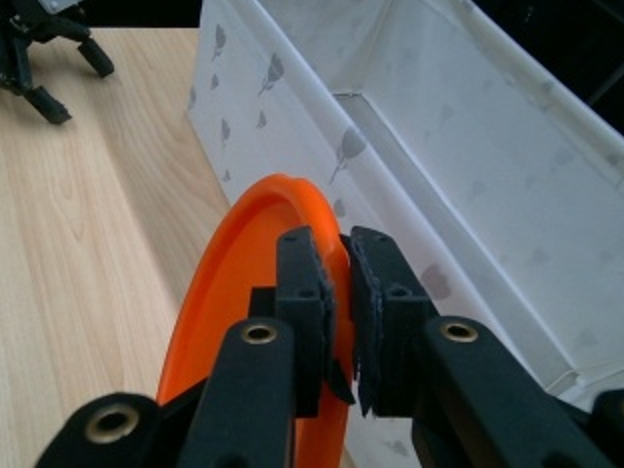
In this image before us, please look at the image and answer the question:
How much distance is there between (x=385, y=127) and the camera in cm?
59.8

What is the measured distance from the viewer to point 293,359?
0.066m

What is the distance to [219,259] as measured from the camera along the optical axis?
22.0 cm

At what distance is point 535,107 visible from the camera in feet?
1.438

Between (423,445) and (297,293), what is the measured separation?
0.107 ft

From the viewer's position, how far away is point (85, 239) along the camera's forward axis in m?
0.372

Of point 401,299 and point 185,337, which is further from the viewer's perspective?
point 185,337

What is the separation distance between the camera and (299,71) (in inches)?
11.16

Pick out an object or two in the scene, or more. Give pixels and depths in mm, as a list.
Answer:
- disc [223, 293]: 215 mm
- bin wall [293, 121]: 301 mm

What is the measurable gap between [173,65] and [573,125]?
0.458m

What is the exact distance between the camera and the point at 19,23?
391mm

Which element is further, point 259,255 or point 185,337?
point 185,337

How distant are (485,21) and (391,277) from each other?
463mm

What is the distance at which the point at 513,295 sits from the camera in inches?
19.29

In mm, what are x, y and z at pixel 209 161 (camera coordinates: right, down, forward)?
(-110, -78, 459)

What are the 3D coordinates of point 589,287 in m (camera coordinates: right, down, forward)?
(0.270, 0.052, 0.433)

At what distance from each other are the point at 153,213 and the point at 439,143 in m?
0.348

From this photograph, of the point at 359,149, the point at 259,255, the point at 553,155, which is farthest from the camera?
the point at 553,155
